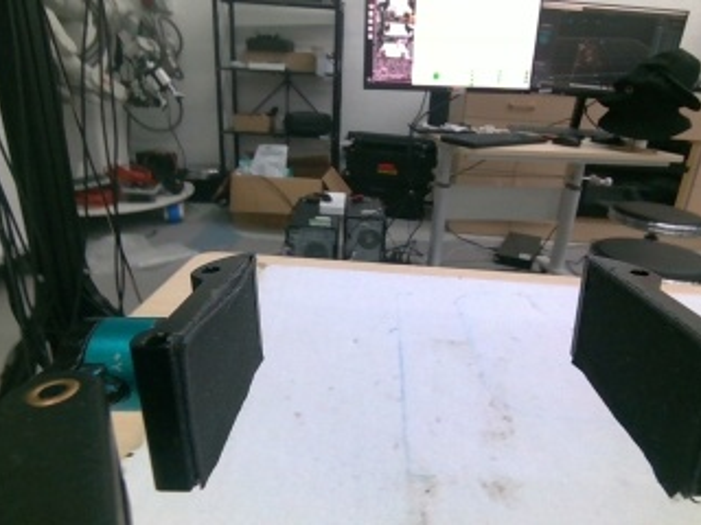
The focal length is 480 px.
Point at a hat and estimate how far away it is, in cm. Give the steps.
Pixel: (651, 92)
Edge pixels: (649, 60), (649, 138)
Size in the image = 138 − 60 = 78 px
Actual size ≈ 24.8 cm
Depth = focal length × actual size ÷ size in the image = 480 × 24.8 ÷ 78 = 152.6 cm
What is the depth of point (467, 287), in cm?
45.3
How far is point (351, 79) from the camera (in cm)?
302.2
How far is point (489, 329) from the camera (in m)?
0.38
